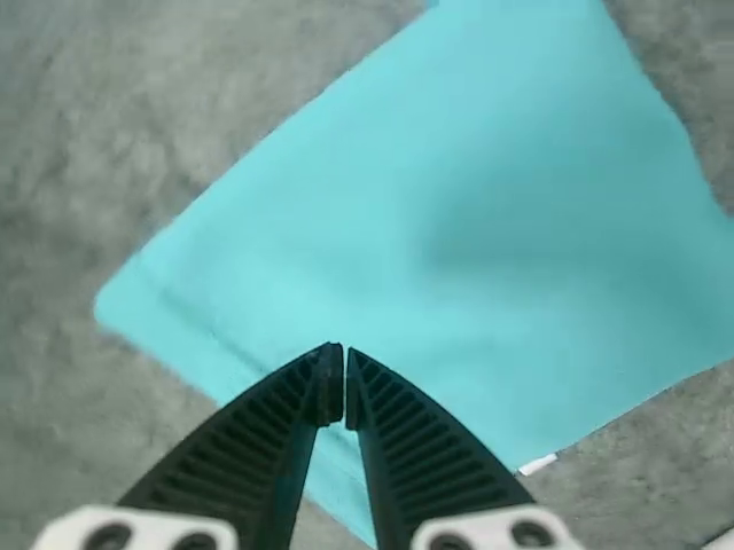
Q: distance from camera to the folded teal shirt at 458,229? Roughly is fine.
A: 179 millimeters, roughly.
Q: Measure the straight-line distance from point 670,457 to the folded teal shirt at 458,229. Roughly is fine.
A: About 129 millimeters.
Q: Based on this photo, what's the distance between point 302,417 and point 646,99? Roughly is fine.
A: Around 146 millimeters.
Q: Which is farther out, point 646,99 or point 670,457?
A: Farther: point 670,457
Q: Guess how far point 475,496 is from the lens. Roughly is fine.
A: 84 millimeters, roughly.
